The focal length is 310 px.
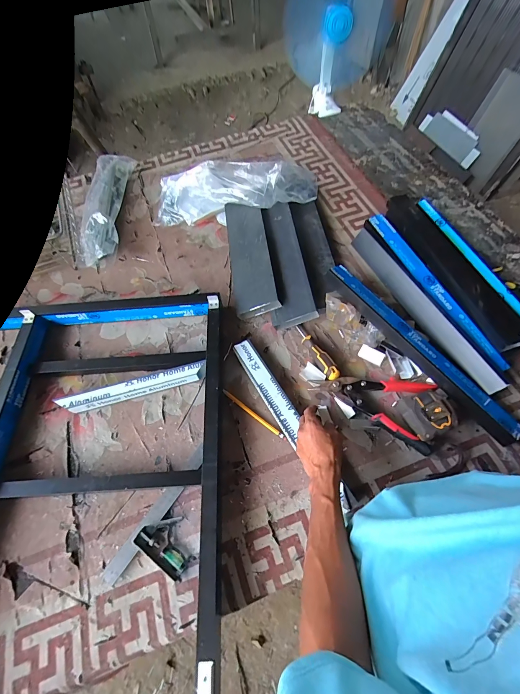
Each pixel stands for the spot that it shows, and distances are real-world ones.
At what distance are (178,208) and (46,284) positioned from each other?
0.40 meters

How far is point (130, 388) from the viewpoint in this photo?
1.988 ft

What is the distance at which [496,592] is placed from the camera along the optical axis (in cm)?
19.3

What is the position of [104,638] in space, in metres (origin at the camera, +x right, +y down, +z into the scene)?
(-0.224, 0.421, 0.451)

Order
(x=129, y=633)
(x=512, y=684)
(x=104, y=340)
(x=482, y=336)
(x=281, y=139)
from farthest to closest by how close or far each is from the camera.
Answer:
(x=281, y=139) > (x=104, y=340) > (x=482, y=336) > (x=129, y=633) > (x=512, y=684)

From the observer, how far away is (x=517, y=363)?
622 millimetres

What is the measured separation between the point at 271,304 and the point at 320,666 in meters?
0.56

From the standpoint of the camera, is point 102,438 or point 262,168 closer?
point 102,438

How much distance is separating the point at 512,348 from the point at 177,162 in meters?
1.05

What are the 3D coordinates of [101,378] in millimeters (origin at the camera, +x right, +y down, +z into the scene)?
(-336, 67, 658)

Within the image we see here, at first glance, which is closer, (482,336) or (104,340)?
(482,336)

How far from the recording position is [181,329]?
70.9 centimetres

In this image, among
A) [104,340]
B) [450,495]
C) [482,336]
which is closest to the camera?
[450,495]

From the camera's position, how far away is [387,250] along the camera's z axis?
0.73 meters

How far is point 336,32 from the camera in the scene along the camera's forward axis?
0.92 metres

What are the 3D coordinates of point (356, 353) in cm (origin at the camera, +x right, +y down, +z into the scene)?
(20.3, 1.4, 65.9)

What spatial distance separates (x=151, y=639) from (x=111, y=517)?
182mm

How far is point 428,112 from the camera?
2064 millimetres

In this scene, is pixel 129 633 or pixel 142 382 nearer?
pixel 129 633

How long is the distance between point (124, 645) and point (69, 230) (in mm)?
933

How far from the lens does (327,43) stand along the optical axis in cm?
96.4

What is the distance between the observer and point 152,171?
1.01 meters

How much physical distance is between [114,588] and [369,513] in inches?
16.05
